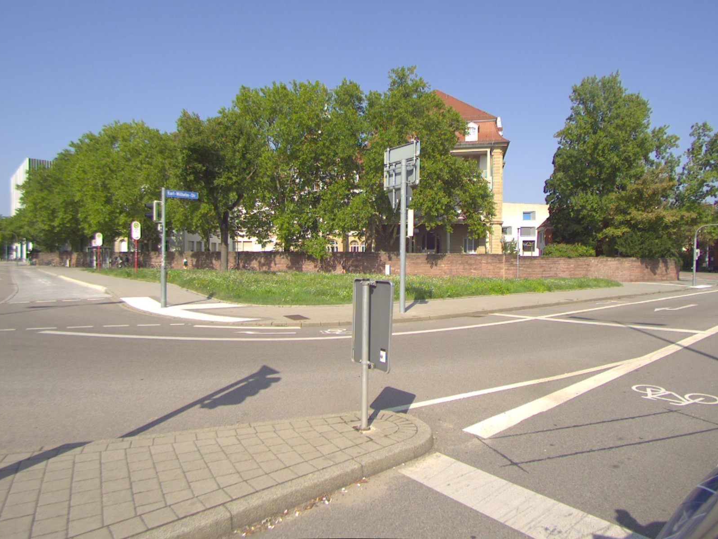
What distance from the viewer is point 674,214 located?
137 ft

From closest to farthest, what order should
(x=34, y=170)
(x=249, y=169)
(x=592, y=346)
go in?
(x=592, y=346), (x=249, y=169), (x=34, y=170)

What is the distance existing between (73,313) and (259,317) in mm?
4769

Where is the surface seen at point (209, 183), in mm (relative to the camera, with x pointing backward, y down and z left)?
(-26743, -4968, 9054)

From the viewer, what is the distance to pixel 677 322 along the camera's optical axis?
485 inches

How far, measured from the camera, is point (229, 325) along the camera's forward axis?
10.8 meters

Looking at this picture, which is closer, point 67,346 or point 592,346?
point 67,346

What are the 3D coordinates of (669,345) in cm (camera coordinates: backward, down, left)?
(-860, 140, -594)

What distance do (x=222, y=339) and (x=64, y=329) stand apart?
135 inches

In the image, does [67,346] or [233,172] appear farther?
[233,172]

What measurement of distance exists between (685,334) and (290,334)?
28.7 ft

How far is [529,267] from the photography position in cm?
4107

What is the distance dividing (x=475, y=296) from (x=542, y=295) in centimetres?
395

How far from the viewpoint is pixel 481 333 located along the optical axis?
33.6 ft

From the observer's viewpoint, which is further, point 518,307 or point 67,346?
point 518,307

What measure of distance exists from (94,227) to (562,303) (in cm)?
4867

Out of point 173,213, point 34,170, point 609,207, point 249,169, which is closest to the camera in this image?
point 249,169

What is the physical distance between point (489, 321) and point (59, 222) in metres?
61.0

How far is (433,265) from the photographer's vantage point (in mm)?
42298

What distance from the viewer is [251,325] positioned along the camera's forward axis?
11.0 m

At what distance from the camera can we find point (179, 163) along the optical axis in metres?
25.5

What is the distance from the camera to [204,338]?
8.80m

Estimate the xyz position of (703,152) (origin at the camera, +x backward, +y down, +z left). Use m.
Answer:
(-45.29, -11.40, -34.77)
